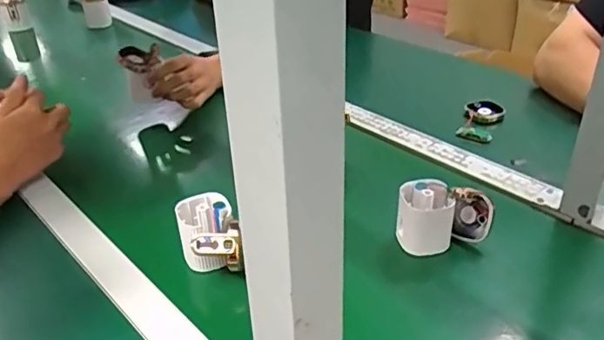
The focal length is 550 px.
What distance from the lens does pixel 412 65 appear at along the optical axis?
1.164 m

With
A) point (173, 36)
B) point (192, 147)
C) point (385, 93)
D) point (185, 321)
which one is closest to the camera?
point (185, 321)

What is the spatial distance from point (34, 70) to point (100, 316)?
99.6 cm

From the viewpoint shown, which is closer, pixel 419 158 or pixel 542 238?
pixel 542 238

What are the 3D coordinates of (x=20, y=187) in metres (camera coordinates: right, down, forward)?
(-0.370, 0.022, 0.723)

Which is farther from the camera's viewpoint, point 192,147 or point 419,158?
point 192,147

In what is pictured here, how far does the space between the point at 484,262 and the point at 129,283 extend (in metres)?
0.382

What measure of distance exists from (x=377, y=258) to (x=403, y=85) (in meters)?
0.661

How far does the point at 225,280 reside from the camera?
600 millimetres

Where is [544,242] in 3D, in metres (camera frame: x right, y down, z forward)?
(0.275, 0.083, 0.626)

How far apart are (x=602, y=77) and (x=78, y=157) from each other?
0.662m

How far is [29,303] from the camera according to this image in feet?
1.846

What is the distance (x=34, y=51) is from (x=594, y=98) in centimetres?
122.1

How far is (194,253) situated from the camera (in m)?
0.558

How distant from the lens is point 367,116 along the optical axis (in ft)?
2.920

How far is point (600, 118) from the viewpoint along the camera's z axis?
565 mm

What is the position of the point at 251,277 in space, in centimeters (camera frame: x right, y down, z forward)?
(-2.9, 6.1, 31.2)

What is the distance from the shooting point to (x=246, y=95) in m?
0.248

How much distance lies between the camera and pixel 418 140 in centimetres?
80.8

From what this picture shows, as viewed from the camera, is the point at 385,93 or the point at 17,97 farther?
the point at 385,93

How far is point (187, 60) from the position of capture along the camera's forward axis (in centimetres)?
86.5

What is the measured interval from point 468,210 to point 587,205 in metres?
0.135

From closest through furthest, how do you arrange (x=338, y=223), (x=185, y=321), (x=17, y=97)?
(x=338, y=223)
(x=185, y=321)
(x=17, y=97)
